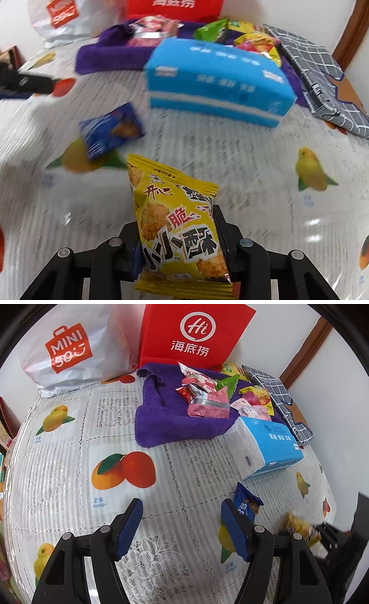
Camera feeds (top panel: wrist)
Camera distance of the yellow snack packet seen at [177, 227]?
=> I'd say 2.8 inches.
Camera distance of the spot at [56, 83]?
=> I'd say 8.5 inches.
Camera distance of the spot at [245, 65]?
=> I'd say 6.4 inches.
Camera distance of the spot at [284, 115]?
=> I'd say 6.8 inches.
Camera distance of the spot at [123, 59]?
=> I'd say 8.7 inches.
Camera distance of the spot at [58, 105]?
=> I'd say 7.3 inches.
